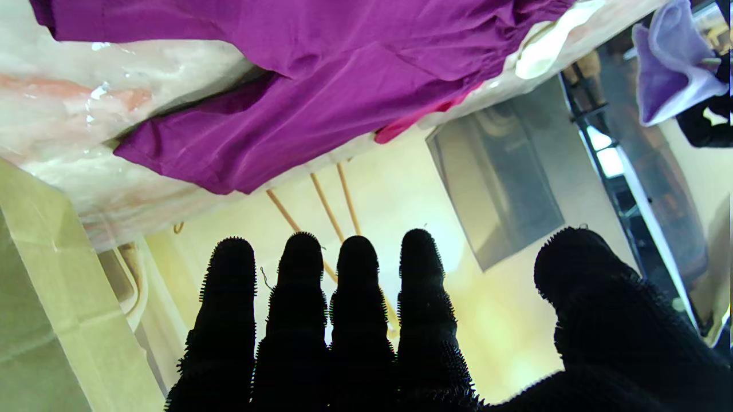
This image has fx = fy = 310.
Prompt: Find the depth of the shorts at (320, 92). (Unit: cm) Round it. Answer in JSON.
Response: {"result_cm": 28}

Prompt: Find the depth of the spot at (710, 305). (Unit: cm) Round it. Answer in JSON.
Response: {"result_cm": 132}

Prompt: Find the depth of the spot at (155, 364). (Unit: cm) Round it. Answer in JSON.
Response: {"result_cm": 47}

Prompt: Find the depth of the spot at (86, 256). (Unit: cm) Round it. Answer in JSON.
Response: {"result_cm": 24}

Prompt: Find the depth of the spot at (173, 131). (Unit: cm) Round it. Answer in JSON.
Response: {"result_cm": 23}

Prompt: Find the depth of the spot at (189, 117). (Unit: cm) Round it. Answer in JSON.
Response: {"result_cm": 22}

